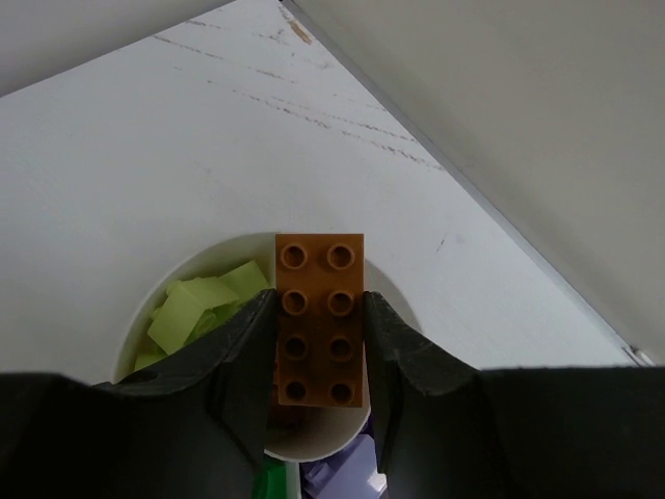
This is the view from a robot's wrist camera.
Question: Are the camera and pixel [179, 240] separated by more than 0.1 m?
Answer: Yes.

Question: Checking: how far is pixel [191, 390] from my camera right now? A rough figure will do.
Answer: 0.06 m.

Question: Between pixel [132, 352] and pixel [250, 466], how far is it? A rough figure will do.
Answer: 0.10 m.

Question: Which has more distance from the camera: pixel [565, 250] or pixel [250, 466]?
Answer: Pixel [565, 250].

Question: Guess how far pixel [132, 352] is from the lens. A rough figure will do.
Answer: 0.18 m.

